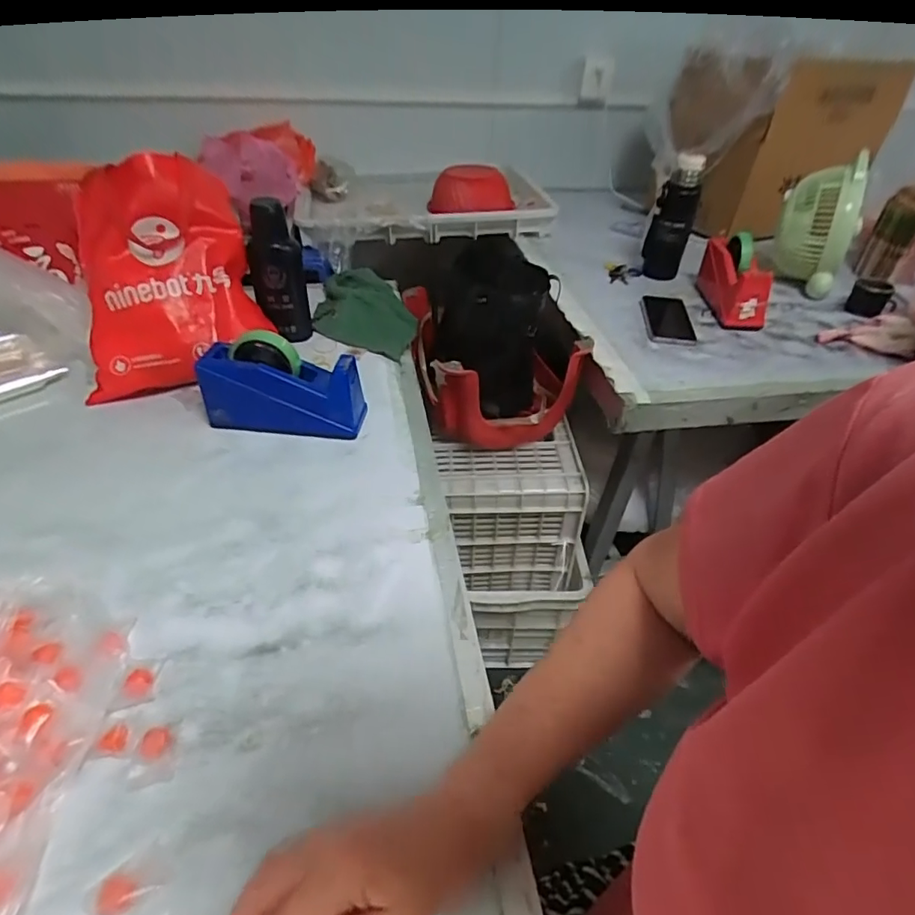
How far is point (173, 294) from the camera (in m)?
0.749
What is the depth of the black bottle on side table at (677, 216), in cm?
109.0
